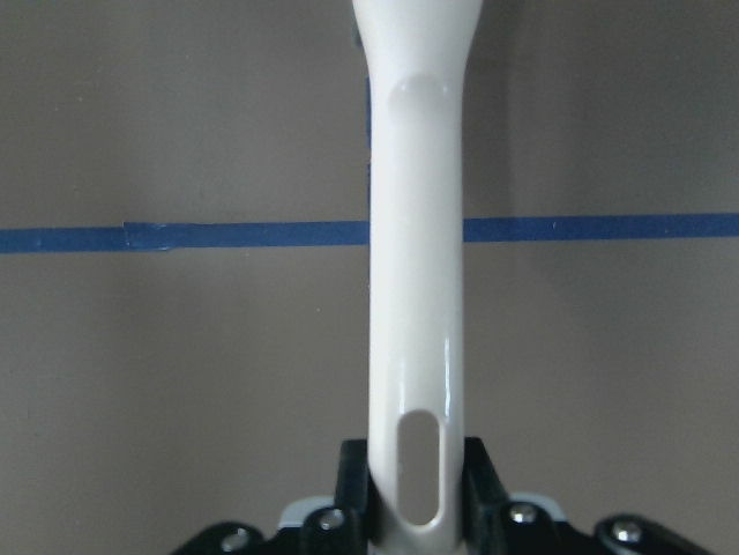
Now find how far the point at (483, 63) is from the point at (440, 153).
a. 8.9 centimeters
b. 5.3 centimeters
a.

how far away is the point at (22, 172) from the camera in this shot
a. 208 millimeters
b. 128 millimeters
a.

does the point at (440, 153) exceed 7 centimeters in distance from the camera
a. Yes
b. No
a.

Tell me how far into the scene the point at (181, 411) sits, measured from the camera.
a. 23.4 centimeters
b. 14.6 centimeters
a.

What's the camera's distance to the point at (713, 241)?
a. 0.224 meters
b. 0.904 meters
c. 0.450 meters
a.

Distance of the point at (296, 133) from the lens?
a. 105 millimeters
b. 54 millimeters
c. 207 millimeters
c.

